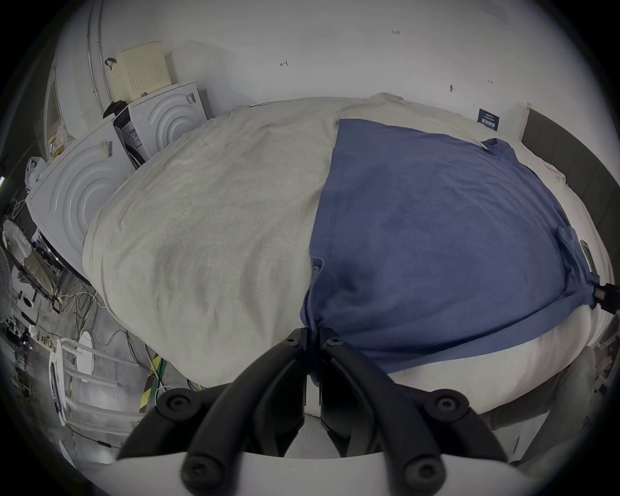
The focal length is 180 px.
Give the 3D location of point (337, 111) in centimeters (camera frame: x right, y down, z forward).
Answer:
(8.5, -43.1, 46.9)

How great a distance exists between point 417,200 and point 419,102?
1046 mm

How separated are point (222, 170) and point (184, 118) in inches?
40.57

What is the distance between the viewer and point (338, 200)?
7.93 inches

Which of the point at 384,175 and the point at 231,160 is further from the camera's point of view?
the point at 231,160

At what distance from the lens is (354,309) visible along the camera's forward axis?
12.9cm

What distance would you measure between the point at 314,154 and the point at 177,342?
1.043 ft

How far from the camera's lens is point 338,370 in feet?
0.222

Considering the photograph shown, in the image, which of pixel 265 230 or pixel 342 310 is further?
pixel 265 230

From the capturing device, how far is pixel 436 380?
9.6 centimetres

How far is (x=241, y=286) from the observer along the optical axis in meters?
0.154

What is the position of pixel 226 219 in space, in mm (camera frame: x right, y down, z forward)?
(-102, -36, 206)

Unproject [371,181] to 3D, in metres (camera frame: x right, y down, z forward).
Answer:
(0.079, -0.086, 0.218)

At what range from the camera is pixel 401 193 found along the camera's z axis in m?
0.204

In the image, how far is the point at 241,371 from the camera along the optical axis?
0.381ft

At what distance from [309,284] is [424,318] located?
9.8 cm

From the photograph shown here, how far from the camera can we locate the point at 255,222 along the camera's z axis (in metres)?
0.197

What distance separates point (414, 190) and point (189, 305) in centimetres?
29.3

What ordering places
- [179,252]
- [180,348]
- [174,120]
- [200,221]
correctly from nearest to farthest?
1. [180,348]
2. [179,252]
3. [200,221]
4. [174,120]

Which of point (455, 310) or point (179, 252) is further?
point (179, 252)

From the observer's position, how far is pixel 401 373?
0.106m

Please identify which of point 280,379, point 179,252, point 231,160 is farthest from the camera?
point 231,160

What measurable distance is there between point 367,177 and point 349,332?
19.2 centimetres
